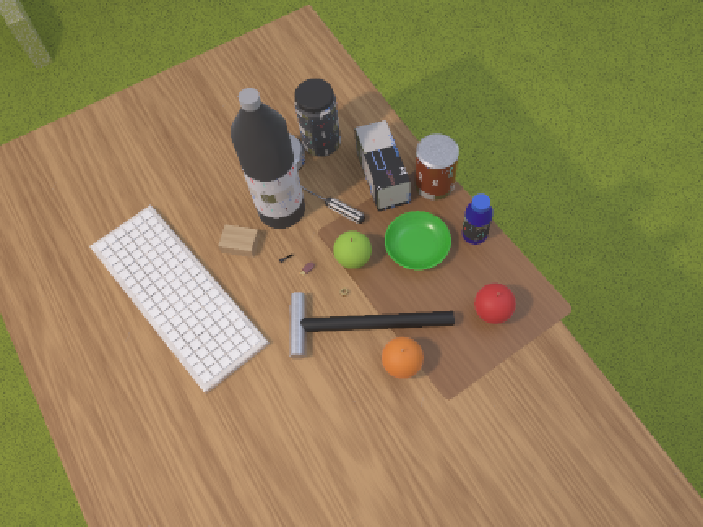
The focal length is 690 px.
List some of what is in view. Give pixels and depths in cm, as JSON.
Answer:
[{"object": "block", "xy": [239, 240], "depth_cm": 122.2}, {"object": "bottle", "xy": [478, 219], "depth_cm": 114.6}, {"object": "keyboard", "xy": [179, 299], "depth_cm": 118.7}]

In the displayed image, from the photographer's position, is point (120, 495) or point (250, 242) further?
point (250, 242)

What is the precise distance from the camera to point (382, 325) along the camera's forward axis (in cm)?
113.7

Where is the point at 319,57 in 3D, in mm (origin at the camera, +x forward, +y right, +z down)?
(1434, -66, -427)

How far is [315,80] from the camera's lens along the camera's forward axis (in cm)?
122.1

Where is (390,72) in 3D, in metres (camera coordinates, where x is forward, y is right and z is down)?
(2.430, 0.139, -0.677)

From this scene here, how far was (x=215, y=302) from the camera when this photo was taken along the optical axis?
1.18 metres

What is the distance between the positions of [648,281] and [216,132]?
136.0 cm

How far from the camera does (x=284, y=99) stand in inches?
54.71

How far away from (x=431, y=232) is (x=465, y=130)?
1166 mm

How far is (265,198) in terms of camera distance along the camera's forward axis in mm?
1166

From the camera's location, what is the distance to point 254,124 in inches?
40.22

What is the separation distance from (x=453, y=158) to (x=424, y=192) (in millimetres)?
100

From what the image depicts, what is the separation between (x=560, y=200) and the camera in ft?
7.08

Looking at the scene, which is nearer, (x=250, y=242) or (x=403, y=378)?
(x=403, y=378)

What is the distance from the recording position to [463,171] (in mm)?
2228

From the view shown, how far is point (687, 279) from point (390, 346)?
132.5cm
